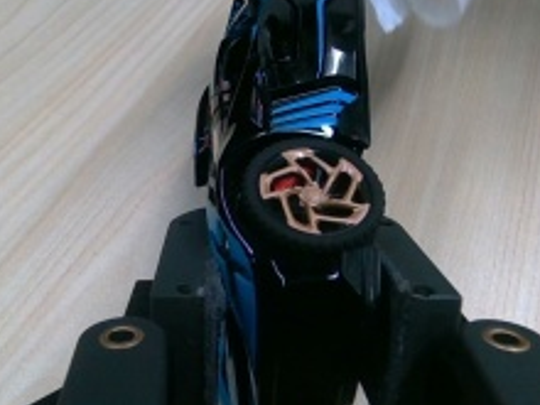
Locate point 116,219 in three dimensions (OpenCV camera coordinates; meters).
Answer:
(-0.046, 0.005, 0.158)

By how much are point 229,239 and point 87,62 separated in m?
0.156

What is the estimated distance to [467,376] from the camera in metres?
0.067

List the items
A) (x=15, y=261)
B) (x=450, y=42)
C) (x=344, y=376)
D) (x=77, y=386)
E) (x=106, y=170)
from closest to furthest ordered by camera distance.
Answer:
(x=77, y=386), (x=344, y=376), (x=15, y=261), (x=106, y=170), (x=450, y=42)

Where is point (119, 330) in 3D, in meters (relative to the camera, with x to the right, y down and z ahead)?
(-0.020, 0.017, 0.070)

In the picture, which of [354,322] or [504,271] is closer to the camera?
[354,322]

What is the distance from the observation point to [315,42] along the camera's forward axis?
0.293 feet

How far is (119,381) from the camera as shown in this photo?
60 millimetres

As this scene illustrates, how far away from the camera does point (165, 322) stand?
7.2 cm

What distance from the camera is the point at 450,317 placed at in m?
0.073

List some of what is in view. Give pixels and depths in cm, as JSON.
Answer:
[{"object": "copper-spoked wheel", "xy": [312, 192], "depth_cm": 6.8}]

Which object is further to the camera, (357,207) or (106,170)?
(106,170)

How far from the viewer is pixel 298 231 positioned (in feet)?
0.216

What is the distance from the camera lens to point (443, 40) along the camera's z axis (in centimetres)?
22.0

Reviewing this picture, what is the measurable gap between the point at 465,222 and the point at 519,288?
0.024 meters

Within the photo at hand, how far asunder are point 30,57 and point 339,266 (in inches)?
7.13

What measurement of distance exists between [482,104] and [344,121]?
13.5 cm

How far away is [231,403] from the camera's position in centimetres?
8.4
